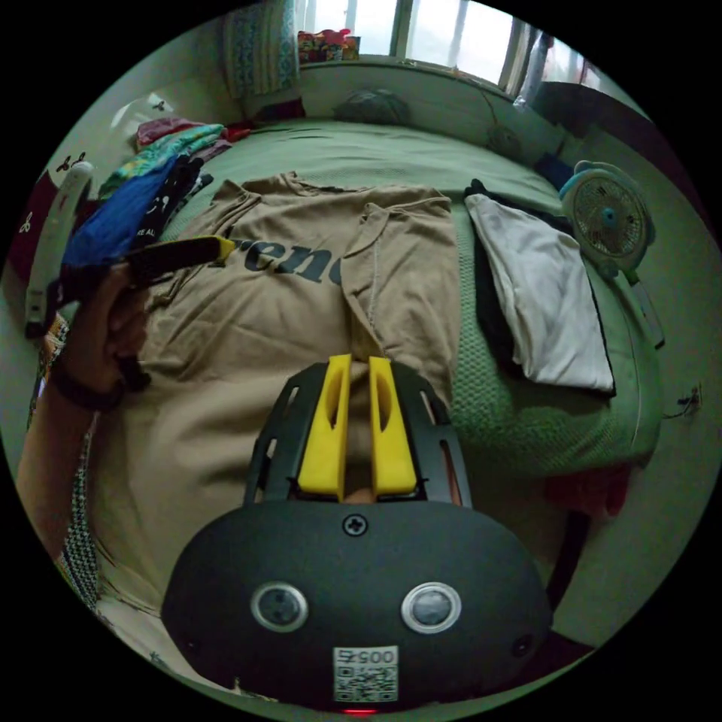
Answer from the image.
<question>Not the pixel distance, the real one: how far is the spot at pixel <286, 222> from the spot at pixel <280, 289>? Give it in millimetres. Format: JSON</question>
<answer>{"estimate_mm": 154}</answer>
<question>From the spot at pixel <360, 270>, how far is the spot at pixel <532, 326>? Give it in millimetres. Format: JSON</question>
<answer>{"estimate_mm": 224}</answer>
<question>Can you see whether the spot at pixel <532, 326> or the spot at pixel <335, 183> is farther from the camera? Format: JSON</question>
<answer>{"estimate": "spot at pixel <335, 183>"}</answer>
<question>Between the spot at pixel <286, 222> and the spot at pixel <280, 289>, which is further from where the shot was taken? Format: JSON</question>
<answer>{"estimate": "spot at pixel <286, 222>"}</answer>
